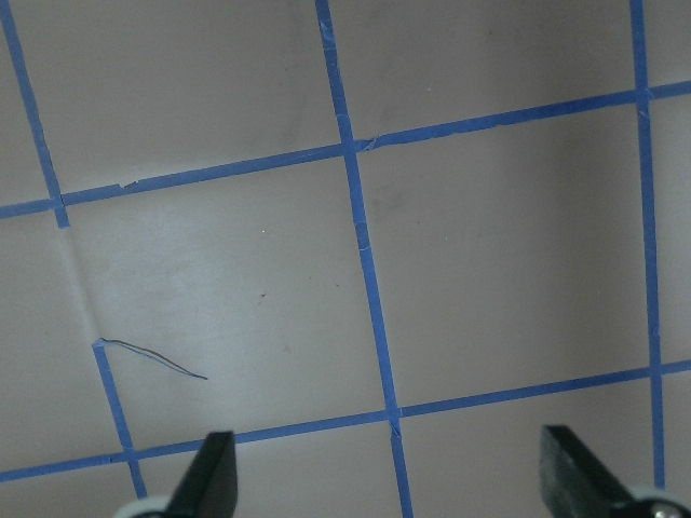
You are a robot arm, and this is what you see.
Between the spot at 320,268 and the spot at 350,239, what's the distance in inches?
1.4 inches

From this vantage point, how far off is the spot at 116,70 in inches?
15.6 inches

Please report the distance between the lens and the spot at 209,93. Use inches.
15.8 inches

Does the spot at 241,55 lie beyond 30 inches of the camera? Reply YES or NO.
NO

